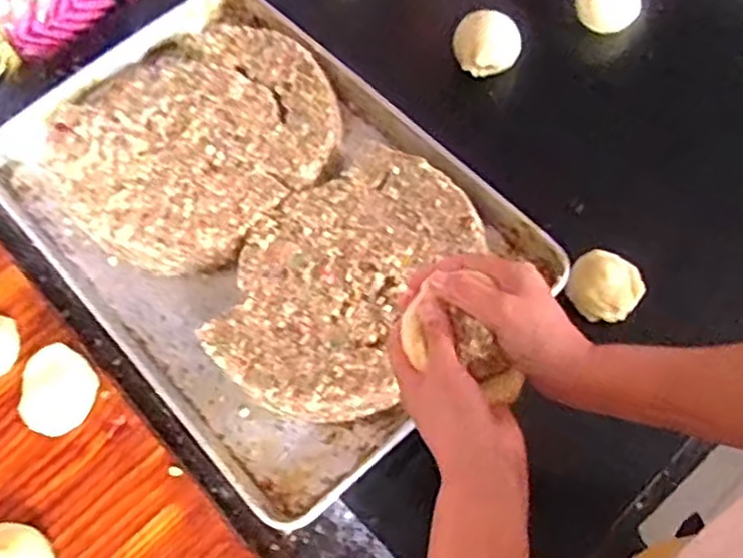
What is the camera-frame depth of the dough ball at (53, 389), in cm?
71.6
